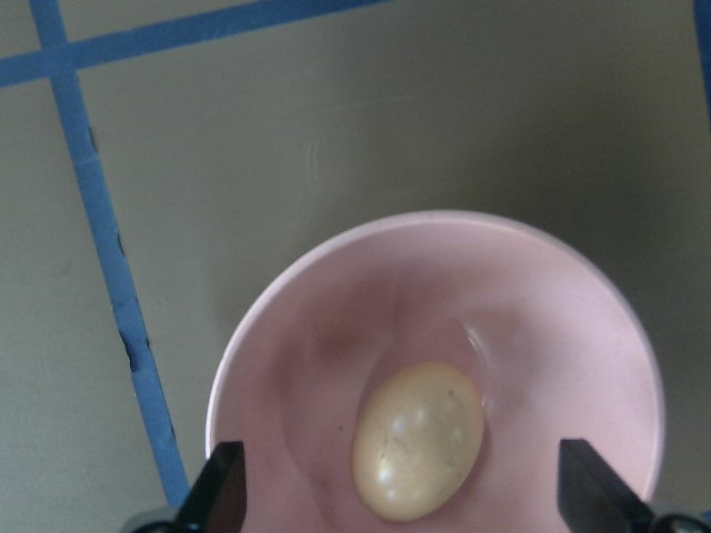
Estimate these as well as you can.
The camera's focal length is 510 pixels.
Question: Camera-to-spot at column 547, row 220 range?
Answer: 0.199 metres

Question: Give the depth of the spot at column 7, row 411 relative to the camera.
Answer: 0.198 metres

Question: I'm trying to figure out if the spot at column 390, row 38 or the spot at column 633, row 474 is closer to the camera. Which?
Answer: the spot at column 633, row 474

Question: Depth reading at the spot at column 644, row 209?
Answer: 0.201 metres

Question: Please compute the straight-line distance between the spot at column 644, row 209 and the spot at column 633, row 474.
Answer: 0.100 metres

